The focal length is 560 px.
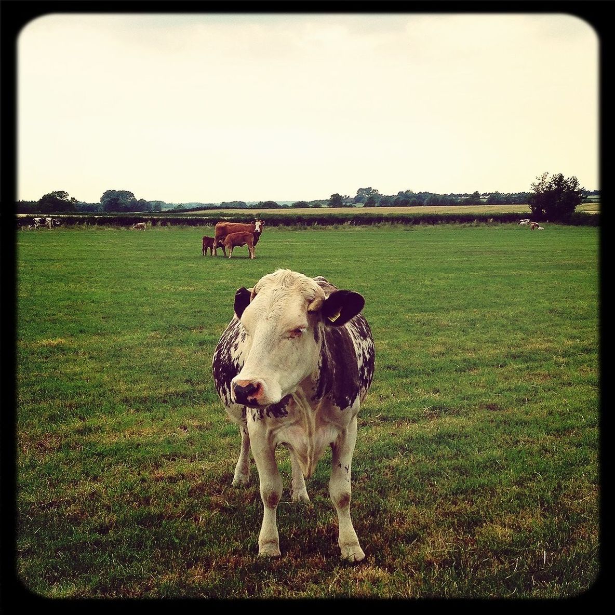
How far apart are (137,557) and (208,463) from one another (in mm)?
1577

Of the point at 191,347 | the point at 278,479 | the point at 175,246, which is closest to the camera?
the point at 278,479

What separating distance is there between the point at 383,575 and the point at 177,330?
326 inches

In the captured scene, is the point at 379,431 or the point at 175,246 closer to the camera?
the point at 379,431

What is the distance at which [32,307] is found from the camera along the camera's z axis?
13.1m

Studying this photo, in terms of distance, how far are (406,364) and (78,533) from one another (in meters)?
5.71

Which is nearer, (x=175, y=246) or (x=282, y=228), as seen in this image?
(x=175, y=246)

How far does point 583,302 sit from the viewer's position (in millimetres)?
14117

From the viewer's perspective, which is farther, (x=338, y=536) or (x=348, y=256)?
(x=348, y=256)

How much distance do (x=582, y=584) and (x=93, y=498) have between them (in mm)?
3703

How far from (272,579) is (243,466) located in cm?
151

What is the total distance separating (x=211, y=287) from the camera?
53.7ft

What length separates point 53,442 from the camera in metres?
5.71

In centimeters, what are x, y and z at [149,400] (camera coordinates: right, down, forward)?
(-201, 118, 711)

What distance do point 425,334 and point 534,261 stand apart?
1409 centimetres

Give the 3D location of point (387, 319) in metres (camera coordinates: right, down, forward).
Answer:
(1.74, 0.25, 12.09)

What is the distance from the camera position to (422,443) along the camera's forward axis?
579 centimetres

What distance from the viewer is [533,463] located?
5289 mm

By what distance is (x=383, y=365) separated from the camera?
8.70m

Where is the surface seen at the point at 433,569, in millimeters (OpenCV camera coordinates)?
(832, 1723, 3662)

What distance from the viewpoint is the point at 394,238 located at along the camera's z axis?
3850 centimetres

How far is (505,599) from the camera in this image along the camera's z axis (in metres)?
3.37

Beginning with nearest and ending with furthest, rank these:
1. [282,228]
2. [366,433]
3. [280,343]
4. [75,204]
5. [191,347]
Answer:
[280,343] < [366,433] < [191,347] < [75,204] < [282,228]
